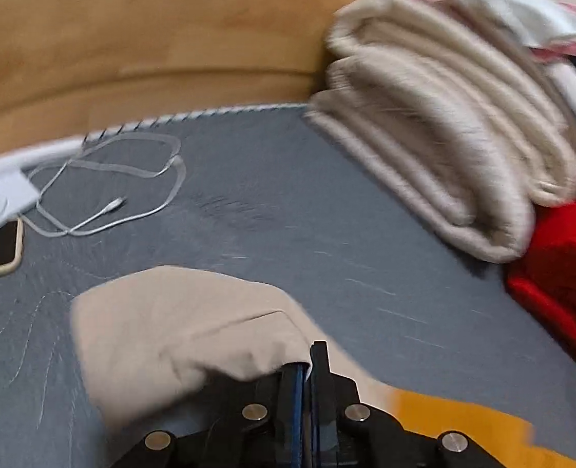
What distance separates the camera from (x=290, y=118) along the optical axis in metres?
0.701

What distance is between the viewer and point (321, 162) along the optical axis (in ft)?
1.926

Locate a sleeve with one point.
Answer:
(187, 323)

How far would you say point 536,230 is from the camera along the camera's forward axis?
460 mm

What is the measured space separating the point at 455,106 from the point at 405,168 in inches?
6.17

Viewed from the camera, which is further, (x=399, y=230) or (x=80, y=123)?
(x=399, y=230)

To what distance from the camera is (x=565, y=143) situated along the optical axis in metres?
0.401

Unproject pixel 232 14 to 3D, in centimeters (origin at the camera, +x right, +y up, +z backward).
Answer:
(-10.1, 38.3, -45.0)

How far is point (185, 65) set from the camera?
469 mm

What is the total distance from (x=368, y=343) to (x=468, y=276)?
0.289m

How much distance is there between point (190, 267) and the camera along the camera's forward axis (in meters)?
0.325

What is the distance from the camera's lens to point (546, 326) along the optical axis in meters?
0.472

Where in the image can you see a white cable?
(115, 179)

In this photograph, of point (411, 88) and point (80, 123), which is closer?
point (80, 123)

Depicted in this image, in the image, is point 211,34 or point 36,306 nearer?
point 36,306

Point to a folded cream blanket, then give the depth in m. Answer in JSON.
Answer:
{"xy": [439, 123], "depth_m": 0.485}

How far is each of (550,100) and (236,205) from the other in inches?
23.27

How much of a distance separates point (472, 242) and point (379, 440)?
0.527m

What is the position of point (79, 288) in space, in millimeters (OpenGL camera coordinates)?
(-206, -48, -260)

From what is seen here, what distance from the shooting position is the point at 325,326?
32.3cm
